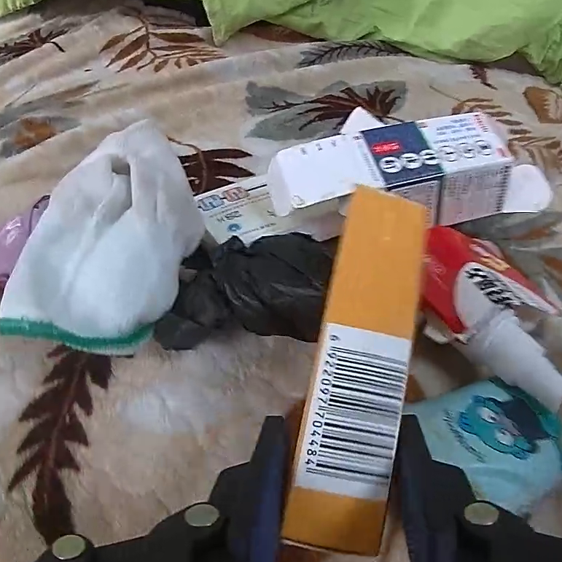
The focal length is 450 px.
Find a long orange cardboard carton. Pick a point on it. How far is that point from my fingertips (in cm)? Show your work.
Where the fingertips would meet: pixel (340, 430), depth ≈ 13.1 cm
Long orange cardboard carton: pixel (362, 352), depth ≈ 11.3 cm
Forward = object depth - fingertip depth = 11.3 - 13.1 = -1.8 cm
Right of the fingertips ≈ 0.6 cm
Down from the fingertips ≈ -2.5 cm
Total distance = √(forward² + right² + down²) = √((-1.8)² + 0.6² + (-2.5)²) = 3.1 cm
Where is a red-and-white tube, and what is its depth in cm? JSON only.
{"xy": [482, 286], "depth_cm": 18.2}
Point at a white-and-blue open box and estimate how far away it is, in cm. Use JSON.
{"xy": [417, 170], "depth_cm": 18.7}
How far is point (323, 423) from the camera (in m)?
0.105
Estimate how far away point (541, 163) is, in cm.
36.5
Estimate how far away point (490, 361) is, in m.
0.175
